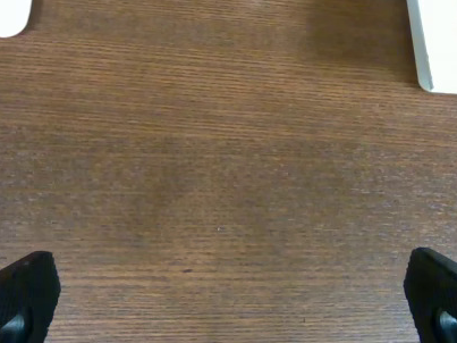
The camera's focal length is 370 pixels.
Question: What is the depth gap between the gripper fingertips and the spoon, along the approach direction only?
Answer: Roughly 0.134 m.

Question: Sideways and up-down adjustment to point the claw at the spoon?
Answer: Shift it 0.120 m left and 0.049 m up.

